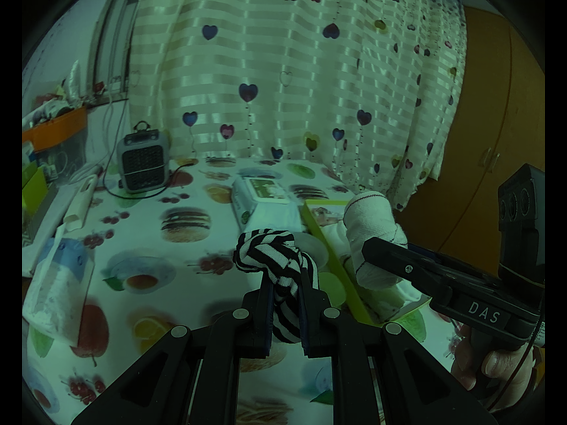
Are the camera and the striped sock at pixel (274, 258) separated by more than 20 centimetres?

no

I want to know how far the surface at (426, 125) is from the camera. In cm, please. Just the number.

68.1

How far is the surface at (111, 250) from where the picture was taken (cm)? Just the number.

24.1

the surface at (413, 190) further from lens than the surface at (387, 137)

yes

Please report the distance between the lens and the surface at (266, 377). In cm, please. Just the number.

17.3

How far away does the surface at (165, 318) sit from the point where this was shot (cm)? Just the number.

19.7

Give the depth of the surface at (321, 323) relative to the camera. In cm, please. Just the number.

7.5

